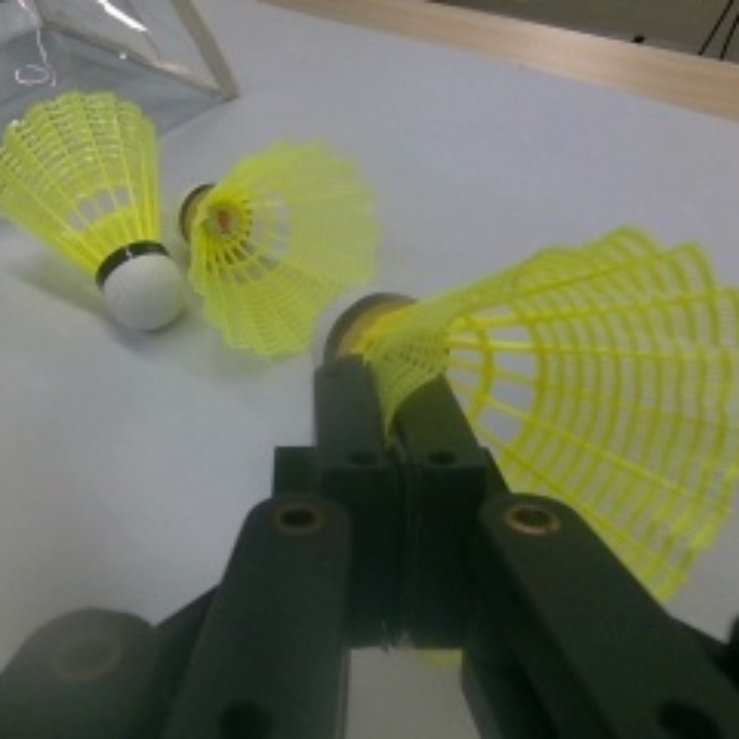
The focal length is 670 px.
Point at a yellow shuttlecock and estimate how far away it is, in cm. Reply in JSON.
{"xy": [75, 177], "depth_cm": 22.8}
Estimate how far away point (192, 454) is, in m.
0.195
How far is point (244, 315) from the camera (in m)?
0.220
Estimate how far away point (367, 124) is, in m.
0.318
